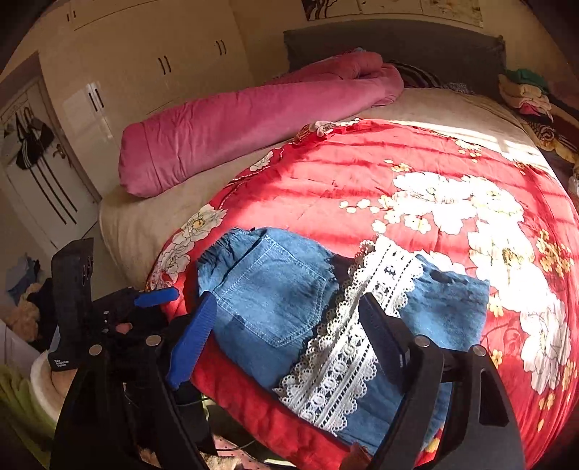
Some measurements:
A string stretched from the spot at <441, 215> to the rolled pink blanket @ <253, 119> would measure 55.9 cm.
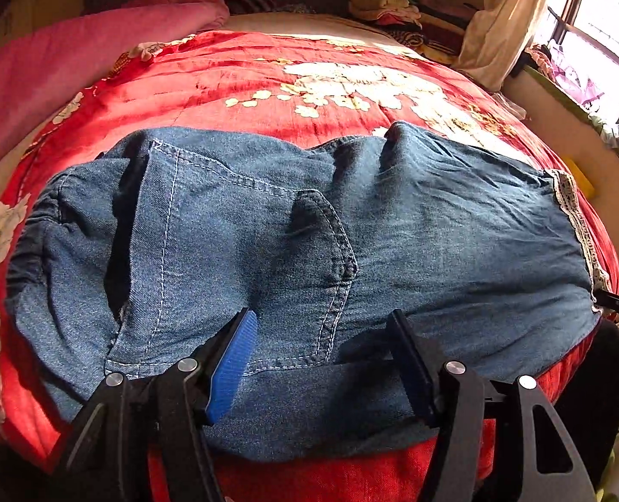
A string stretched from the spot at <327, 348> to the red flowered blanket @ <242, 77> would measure 29.9 cm.
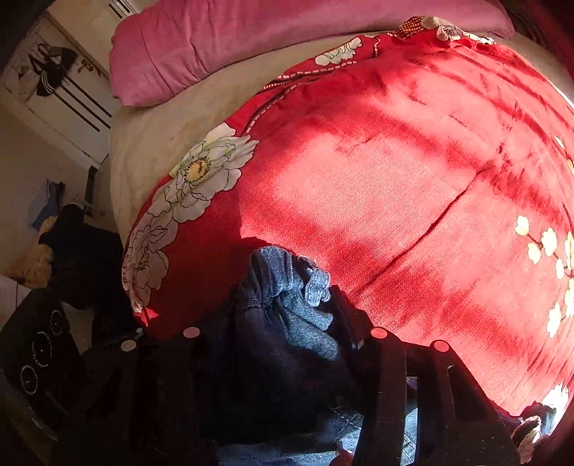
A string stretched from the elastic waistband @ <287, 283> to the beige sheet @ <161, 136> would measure 31.2 cm.
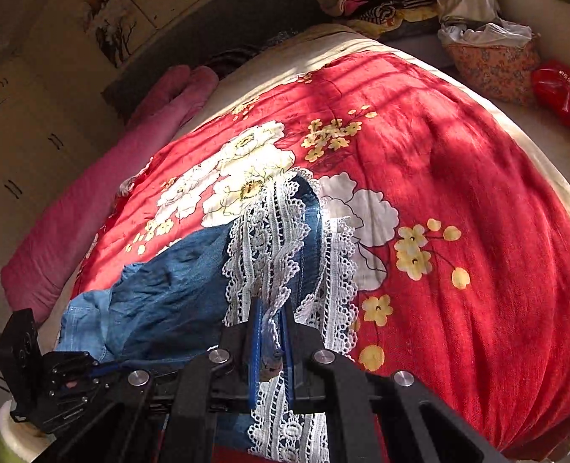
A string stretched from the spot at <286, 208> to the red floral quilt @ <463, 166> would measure 17.6 cm.
